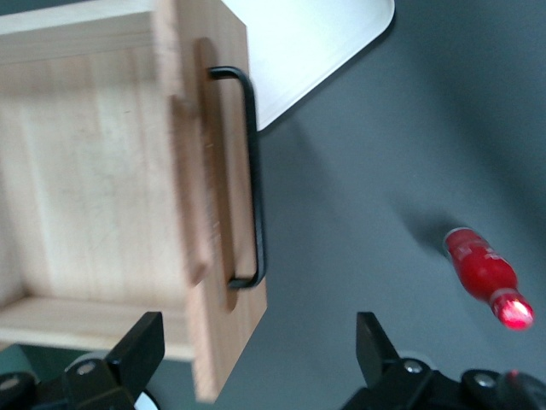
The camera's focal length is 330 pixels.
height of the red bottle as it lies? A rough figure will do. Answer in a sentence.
The red bottle stands 8 inches high.
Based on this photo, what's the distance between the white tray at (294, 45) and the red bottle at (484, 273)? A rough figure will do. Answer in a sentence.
The 3D distance between the white tray at (294, 45) and the red bottle at (484, 273) comes to 15 inches.
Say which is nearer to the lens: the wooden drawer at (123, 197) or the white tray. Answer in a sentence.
Depth-wise, of the wooden drawer at (123, 197) and the white tray, the nearer is the wooden drawer.
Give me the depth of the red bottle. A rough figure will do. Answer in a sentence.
Relative to the camera, the red bottle sits at a depth of 13 inches.
